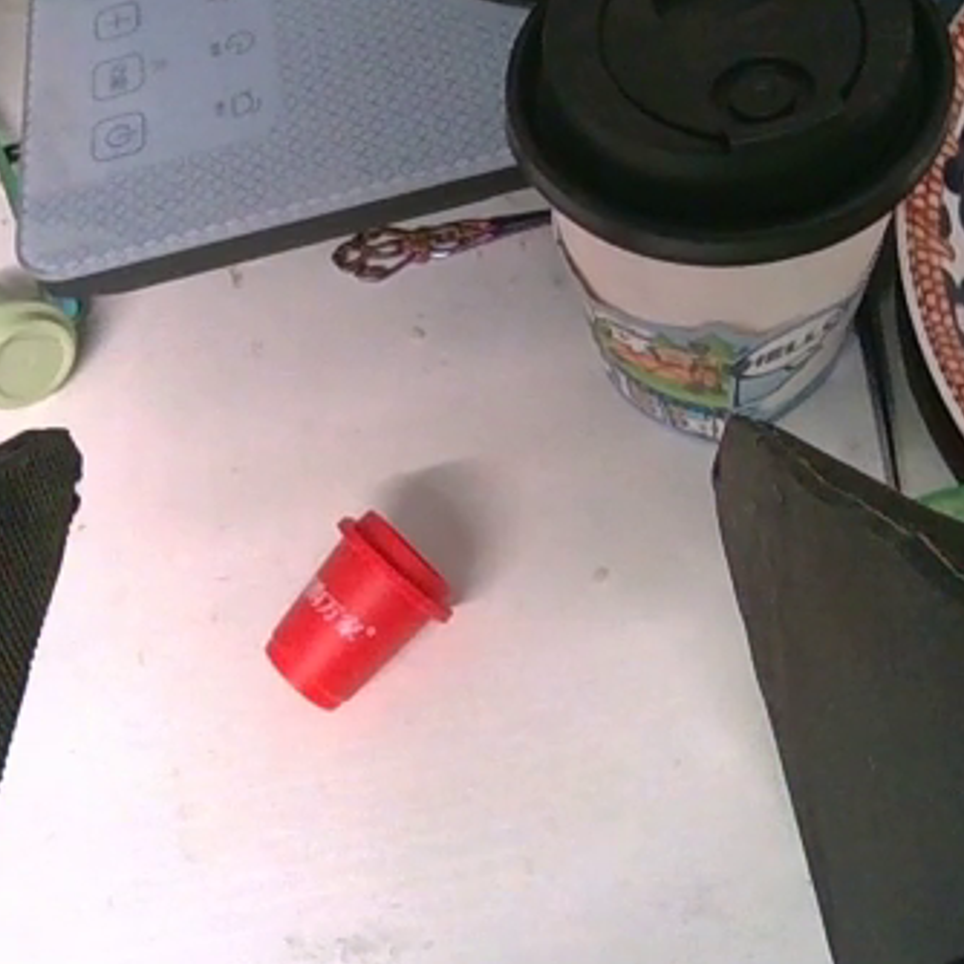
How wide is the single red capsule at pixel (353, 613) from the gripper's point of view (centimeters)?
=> Roughly 2.8 centimeters
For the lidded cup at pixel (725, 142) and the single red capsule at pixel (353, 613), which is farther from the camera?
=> The single red capsule
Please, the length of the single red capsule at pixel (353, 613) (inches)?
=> Roughly 1.8 inches
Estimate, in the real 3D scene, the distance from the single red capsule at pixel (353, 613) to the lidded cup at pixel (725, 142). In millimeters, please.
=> Roughly 142 millimeters
